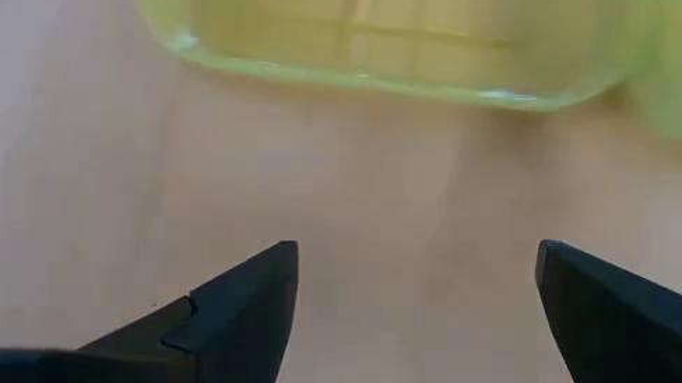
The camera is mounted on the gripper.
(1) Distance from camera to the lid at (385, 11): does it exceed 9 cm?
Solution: yep
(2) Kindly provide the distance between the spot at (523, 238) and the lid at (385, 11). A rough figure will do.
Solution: about 9 cm
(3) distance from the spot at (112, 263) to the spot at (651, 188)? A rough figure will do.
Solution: about 18 cm
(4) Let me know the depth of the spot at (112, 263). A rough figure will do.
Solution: about 15 cm
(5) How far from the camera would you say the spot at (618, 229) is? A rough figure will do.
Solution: about 15 cm
